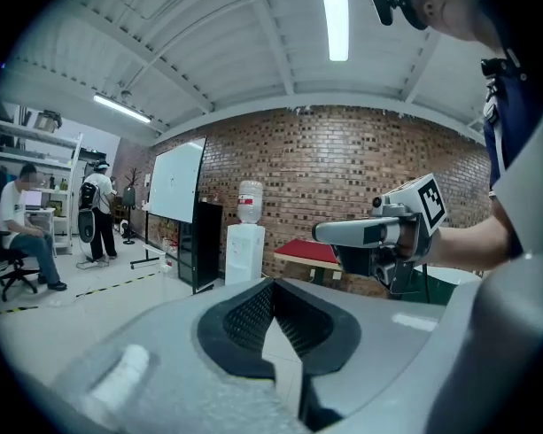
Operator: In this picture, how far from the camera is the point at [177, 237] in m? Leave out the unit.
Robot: 1.47
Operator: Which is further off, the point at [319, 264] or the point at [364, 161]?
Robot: point at [364, 161]
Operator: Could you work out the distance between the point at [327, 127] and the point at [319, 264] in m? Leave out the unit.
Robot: 1.50
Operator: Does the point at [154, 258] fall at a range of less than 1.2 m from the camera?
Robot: no
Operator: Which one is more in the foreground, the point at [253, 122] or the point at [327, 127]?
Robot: point at [327, 127]
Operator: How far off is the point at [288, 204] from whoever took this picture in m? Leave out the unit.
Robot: 1.47
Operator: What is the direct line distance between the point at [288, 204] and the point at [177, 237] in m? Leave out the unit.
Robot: 1.43
